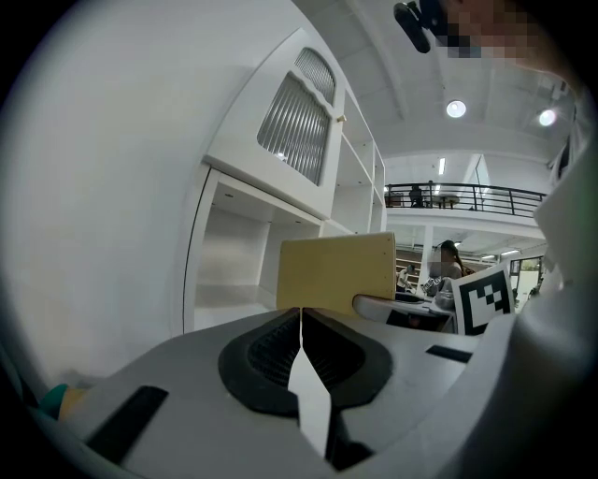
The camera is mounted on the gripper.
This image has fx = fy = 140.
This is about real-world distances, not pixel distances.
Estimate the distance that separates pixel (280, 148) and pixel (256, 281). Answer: 430 millimeters
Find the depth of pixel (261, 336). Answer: 64 millimeters
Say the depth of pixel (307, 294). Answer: 224 millimeters
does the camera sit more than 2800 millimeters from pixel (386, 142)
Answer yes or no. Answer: Yes
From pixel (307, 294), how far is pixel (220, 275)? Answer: 307 millimeters
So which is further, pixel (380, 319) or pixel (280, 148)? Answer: Pixel (280, 148)
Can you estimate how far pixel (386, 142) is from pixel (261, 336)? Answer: 5789 millimeters
